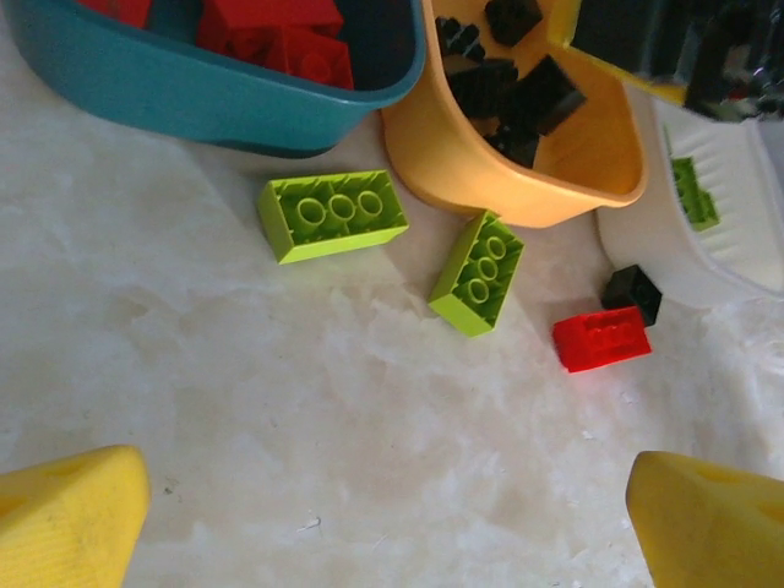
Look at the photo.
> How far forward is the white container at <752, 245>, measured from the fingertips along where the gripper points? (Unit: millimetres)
304 millimetres.
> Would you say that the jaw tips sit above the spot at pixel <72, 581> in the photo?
Yes.
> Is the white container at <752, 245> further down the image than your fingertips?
No.
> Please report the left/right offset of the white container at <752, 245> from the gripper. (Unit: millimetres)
Right: 300 millimetres.
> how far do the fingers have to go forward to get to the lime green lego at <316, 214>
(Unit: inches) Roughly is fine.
6 inches.
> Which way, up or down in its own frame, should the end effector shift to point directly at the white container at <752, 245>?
Down.
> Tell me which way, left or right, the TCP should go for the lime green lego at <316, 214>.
Left.
